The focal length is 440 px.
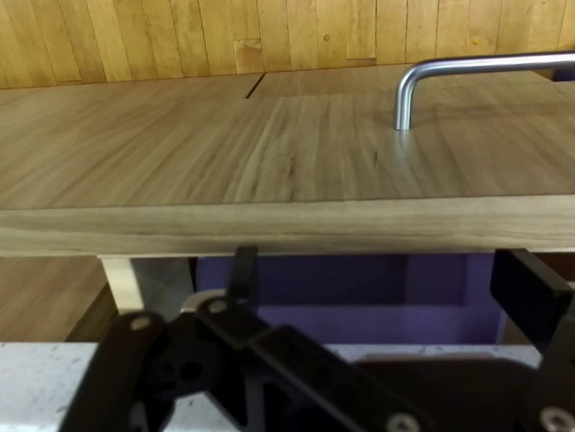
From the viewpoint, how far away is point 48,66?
88.9 centimetres

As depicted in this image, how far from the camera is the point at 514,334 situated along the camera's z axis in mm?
260

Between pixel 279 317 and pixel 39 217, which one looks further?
pixel 279 317

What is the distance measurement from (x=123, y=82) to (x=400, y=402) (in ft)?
3.016

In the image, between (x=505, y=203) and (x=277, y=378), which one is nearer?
(x=277, y=378)

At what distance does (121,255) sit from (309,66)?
2.377 ft

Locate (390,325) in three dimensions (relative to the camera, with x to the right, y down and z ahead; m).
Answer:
(0.064, 0.068, 0.271)

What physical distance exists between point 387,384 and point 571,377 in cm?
3.4

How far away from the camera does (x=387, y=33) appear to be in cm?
78.4

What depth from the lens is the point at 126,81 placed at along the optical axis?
2.864ft

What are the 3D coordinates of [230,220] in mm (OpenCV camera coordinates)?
(-21, 2, 161)

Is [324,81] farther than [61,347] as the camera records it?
Yes

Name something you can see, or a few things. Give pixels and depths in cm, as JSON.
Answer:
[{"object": "purple container", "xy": [374, 323], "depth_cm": 27.1}]

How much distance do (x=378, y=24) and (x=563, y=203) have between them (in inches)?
28.50

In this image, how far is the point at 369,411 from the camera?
0.240 ft

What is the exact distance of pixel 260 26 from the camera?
2.649 ft

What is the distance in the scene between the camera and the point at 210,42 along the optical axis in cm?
83.2

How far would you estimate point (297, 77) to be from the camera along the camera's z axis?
758mm
